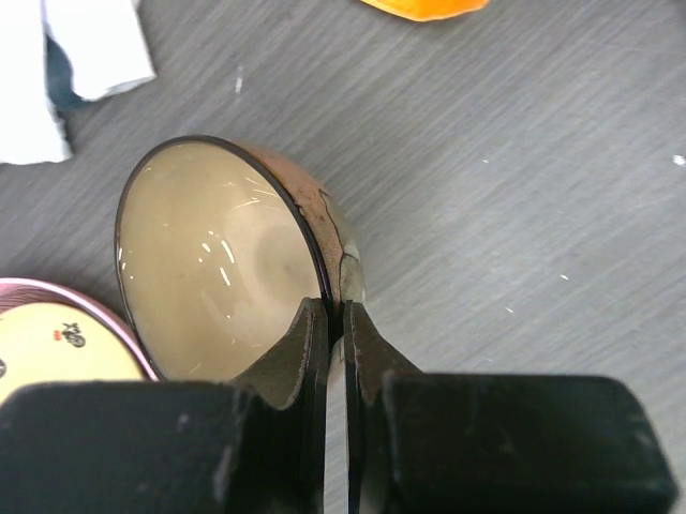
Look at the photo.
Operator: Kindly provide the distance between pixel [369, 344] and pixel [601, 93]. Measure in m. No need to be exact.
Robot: roughly 0.20 m
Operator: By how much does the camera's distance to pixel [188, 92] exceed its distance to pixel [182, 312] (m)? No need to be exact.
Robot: Just about 0.04 m.
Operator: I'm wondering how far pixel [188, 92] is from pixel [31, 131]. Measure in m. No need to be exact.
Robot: Roughly 0.10 m.
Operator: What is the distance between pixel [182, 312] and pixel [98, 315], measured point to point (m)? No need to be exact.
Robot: ~0.08 m
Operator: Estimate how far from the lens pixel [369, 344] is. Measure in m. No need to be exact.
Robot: Approximately 0.10 m.
